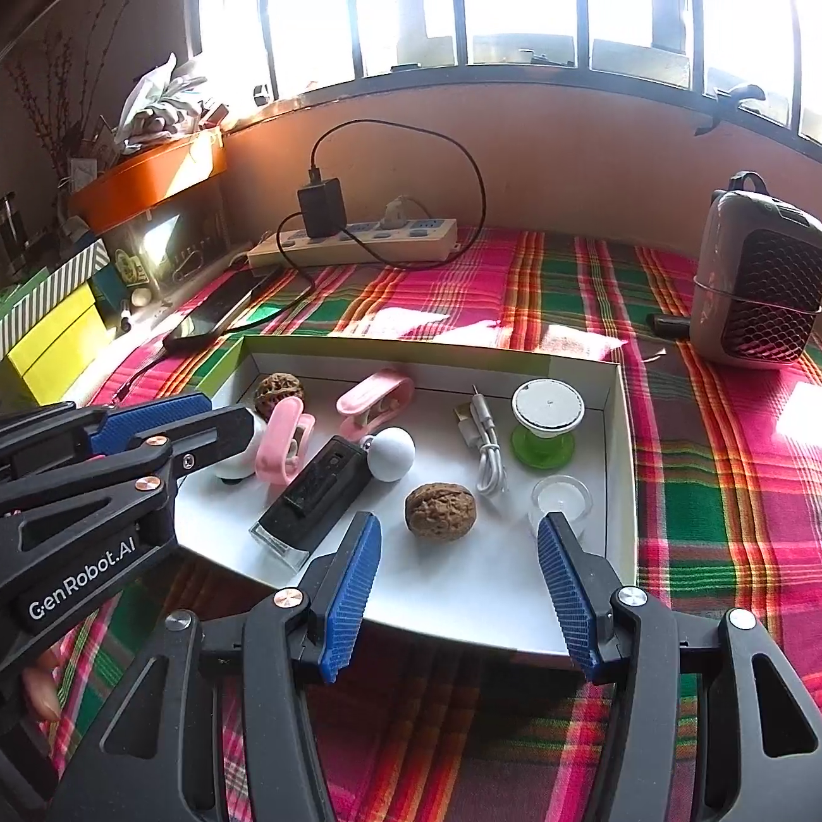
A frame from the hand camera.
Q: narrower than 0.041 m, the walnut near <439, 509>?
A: yes
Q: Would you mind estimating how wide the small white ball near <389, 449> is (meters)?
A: around 0.023 m
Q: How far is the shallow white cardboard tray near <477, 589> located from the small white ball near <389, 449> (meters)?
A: around 0.075 m
